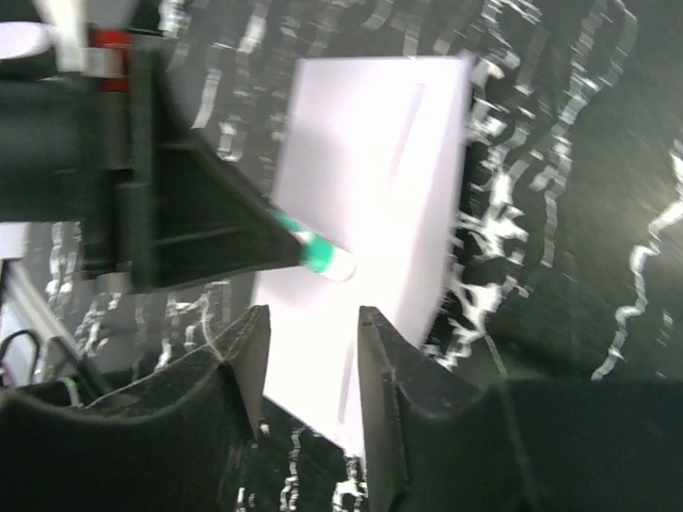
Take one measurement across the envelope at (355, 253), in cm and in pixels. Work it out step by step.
Physical size ≈ 22.1 cm
Edges: (321, 433), (392, 58)
Apparent size = √((392 - 321)² + (433 - 58)²) = 382 px
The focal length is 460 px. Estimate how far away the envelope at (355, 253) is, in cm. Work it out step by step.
Distance = focal length · physical size / apparent size = 460 · 22.1 / 382 = 26.6 cm
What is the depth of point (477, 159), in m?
0.22
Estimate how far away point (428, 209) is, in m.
0.24
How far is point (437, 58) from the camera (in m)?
0.24
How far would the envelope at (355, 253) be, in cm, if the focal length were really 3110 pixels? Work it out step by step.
Distance = focal length · physical size / apparent size = 3110 · 22.1 / 382 = 179.9 cm
